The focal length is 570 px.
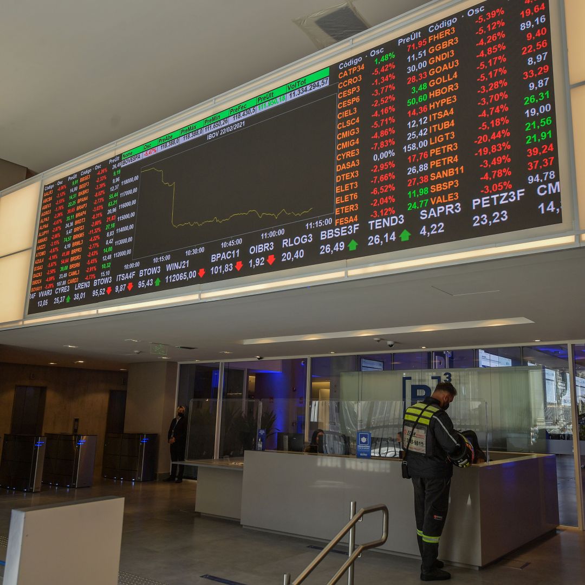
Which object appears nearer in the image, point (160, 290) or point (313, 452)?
point (160, 290)

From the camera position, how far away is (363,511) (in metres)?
3.81

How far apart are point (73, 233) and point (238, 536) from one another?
409 centimetres

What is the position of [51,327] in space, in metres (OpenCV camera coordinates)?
(-3.17, 0.47, 7.43)

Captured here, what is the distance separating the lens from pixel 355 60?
446 centimetres

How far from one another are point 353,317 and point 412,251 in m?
2.26

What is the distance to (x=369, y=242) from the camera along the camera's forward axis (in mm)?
4031

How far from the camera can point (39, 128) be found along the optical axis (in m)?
7.44

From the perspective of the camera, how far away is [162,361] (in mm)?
12672

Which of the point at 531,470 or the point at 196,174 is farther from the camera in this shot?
the point at 531,470

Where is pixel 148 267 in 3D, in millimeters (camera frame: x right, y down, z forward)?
(-1440, -252, 5668)

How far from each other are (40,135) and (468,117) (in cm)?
610

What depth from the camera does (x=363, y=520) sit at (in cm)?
616

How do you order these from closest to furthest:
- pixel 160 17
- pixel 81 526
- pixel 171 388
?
pixel 81 526 < pixel 160 17 < pixel 171 388

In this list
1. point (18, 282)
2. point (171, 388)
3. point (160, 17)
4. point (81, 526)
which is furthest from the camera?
point (171, 388)

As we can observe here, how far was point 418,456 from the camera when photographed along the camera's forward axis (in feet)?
16.8

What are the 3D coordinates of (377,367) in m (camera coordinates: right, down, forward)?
(1.43, 1.27, 9.56)

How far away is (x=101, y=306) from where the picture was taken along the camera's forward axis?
6137 millimetres

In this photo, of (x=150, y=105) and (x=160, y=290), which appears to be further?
(x=150, y=105)

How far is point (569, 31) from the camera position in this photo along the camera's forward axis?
3.39 m

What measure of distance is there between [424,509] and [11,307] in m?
5.75

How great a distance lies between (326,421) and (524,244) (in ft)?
14.7

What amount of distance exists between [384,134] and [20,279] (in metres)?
5.40
